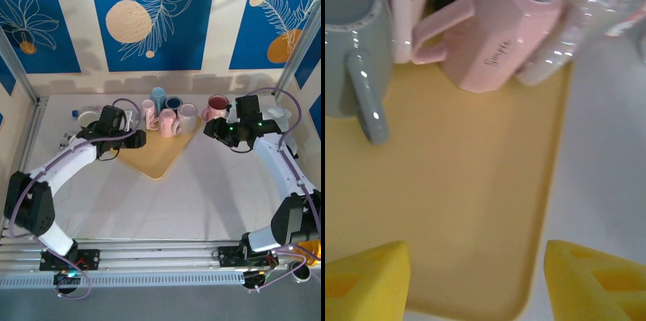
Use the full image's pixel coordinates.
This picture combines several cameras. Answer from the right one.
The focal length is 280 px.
How far must I push the gripper forward so the fingertips line up with the pale speckled mug seen at (564, 32)? Answer in cm. Answer in JSON.

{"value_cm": 16.9}

Please say if the faceted pink mug seen at (493, 49) is on the left or right of the tool. Answer in JSON.

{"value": "right"}

How far in front of the end effector tip, along its axis, is the faceted pink mug seen at (493, 49)? Answer in cm. Answer in JSON.

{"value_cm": 16.4}

